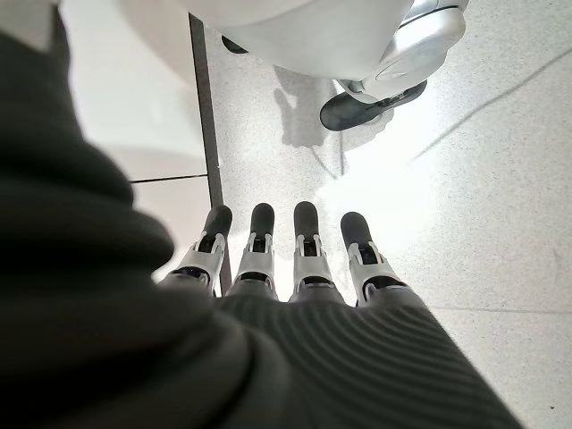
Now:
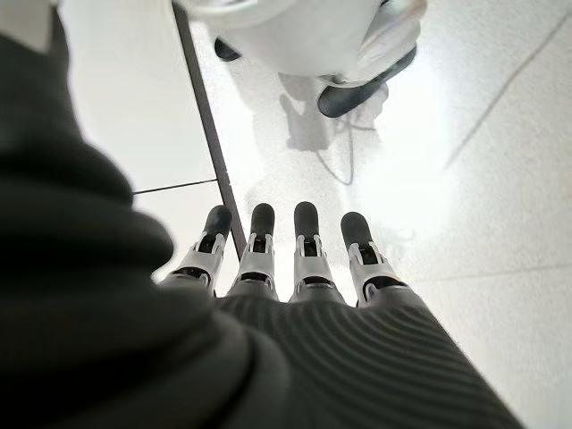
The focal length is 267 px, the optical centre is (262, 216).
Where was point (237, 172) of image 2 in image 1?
[229, 169]
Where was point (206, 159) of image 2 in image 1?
[199, 153]
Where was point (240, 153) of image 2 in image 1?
[235, 151]
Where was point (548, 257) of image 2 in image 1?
[511, 301]
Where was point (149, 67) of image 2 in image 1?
[154, 49]
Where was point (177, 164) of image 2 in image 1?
[168, 156]
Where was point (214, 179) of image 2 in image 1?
[205, 174]
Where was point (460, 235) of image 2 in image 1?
[434, 268]
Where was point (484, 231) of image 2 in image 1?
[457, 267]
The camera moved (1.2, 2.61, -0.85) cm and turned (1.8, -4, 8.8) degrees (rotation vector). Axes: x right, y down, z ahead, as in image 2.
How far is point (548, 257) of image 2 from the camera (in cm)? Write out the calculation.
Same point in image 1: (511, 301)
Lens distortion: small
With the camera's turn undone = (511, 301) rotated by (-1.8, 4, -8.8) degrees = (563, 273)
Shift in y = 273 - 257 = 16 px
Pixels from centre = 273 - 216 = 57 px
Depth = (focal length * move down - pixels from centre * move ahead) / shift = (267 * 2.61 - 57 * (-0.85)) / 16 = (696.87 - (-48.45)) / 16 = 745.32 / 16 = 46.6 cm
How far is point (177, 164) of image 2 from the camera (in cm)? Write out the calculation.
Same point in image 1: (168, 156)
Lens distortion: small
With the camera's turn undone = (168, 156) rotated by (-1.8, 4, -8.8) degrees = (182, 179)
Shift in y = 179 - 164 = 15 px
Pixels from centre = 179 - 216 = -37 px
Depth = (focal length * move down - pixels from centre * move ahead) / shift = (267 * 2.61 - (-37) * (-0.85)) / 15 = (696.87 - 31.45) / 15 = 665.42 / 15 = 44.4 cm
